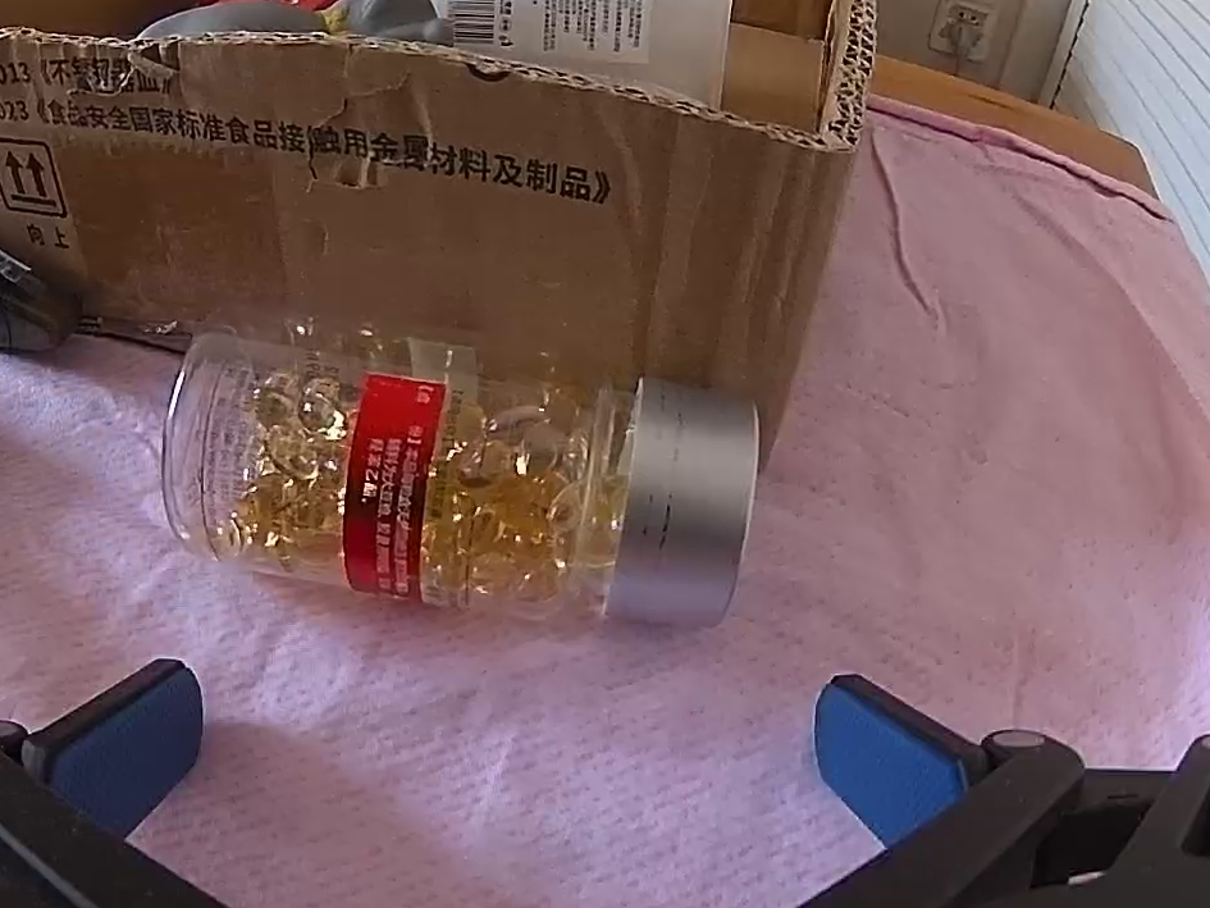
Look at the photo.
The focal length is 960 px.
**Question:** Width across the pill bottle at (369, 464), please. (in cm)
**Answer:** 3.7 centimeters.

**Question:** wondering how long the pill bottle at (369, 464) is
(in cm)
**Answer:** 9.4 centimeters.

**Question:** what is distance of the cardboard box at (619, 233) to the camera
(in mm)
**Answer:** 151 millimeters.

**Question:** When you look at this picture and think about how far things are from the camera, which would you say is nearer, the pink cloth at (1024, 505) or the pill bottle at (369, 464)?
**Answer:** The pill bottle.

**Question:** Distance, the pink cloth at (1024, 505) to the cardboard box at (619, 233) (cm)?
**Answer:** 11.3 centimeters.

